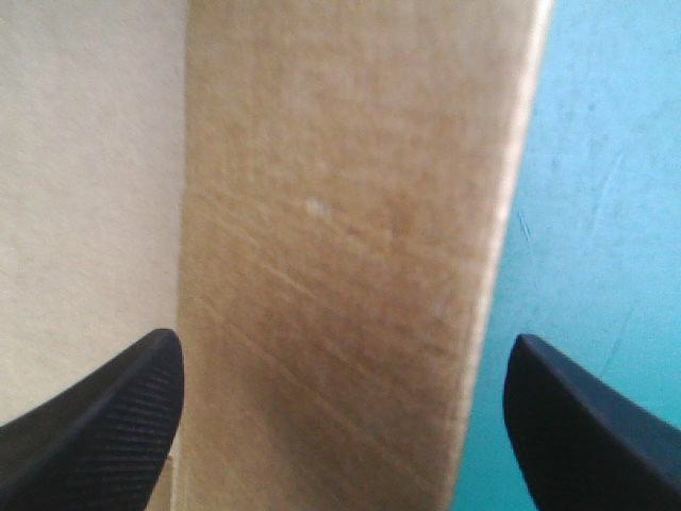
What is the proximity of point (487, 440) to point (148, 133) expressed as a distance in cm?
16.6

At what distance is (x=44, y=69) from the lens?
0.176 m

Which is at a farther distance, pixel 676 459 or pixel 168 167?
pixel 168 167

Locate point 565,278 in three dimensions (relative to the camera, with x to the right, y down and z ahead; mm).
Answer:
(78, 16, 182)

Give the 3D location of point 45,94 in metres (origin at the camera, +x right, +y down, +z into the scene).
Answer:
(-0.099, -0.046, 0.179)

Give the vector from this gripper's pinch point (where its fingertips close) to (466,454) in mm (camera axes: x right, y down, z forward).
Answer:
(47, 53, 79)

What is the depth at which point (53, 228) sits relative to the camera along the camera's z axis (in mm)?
191

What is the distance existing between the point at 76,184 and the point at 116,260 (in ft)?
0.098

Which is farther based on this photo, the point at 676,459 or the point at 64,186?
the point at 64,186

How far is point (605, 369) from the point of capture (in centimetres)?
18.9

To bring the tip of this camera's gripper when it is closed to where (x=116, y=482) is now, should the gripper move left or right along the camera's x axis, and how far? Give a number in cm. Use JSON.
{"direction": "left", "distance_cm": 3.9}

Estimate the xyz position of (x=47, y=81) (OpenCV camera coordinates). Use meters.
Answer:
(-0.097, -0.050, 0.177)

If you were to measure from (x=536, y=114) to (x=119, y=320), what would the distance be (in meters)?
0.164

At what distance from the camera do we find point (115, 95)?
0.580 feet

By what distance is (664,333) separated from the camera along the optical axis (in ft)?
0.603

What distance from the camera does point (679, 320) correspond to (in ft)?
0.598

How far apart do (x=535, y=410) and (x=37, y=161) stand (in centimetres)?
17.5

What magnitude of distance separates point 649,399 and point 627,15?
0.430 feet

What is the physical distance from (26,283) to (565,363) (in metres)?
0.186

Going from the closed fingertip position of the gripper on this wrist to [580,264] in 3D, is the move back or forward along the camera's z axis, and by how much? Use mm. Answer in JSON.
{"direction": "forward", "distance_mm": 58}

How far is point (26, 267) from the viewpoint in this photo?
0.195 m

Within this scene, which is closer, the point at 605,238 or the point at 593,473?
the point at 593,473

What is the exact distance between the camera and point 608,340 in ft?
0.610

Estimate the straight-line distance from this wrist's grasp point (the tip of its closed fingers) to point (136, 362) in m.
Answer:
0.046

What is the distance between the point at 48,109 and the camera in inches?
7.08
